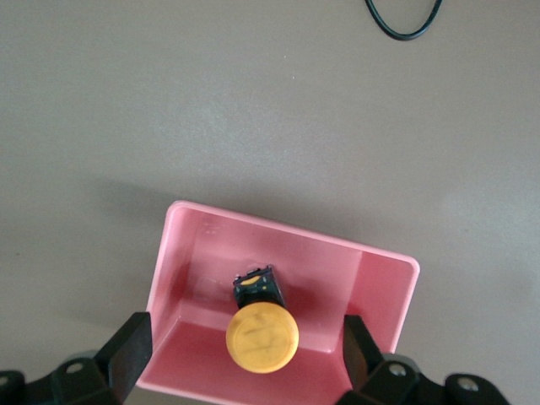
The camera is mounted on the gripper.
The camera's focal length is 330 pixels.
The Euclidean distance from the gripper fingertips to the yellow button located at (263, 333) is 1.3 cm.
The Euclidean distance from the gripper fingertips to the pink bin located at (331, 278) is 10.6 cm.
